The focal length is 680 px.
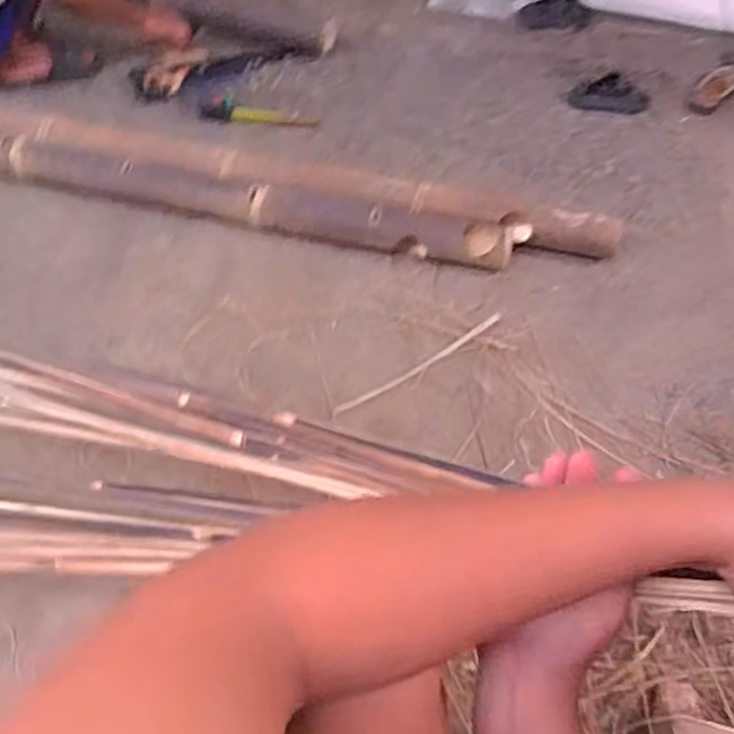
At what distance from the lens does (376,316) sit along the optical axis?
47.96 inches

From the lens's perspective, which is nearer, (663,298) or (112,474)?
(112,474)

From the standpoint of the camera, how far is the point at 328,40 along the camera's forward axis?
1.701 metres

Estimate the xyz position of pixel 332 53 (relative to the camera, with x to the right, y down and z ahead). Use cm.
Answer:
(-9.9, -77.7, 170.2)

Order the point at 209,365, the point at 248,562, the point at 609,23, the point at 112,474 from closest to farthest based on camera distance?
the point at 248,562 → the point at 112,474 → the point at 209,365 → the point at 609,23

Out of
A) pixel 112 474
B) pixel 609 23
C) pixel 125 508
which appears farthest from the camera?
pixel 609 23

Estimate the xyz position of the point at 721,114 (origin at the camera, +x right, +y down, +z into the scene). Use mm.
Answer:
(858, -620, 1784)

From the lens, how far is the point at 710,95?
5.802 ft

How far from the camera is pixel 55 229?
118.7 cm

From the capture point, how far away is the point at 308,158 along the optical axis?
4.456 ft

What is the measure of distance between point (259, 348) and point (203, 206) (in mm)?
345

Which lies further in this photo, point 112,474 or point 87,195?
point 87,195

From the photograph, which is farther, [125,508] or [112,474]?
[112,474]

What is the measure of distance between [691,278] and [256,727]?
1334 mm

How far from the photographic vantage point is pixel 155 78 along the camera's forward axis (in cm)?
156.4

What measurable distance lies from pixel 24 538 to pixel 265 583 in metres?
0.480

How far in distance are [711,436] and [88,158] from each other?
3.992 ft

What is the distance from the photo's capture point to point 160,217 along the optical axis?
4.160 ft

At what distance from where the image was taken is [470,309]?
1244mm

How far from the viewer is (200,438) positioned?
615 millimetres

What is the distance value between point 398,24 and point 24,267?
119.3cm

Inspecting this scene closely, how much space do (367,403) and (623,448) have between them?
1.332 ft

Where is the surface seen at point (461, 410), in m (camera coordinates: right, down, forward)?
(0.144, 0.073, 1.116)
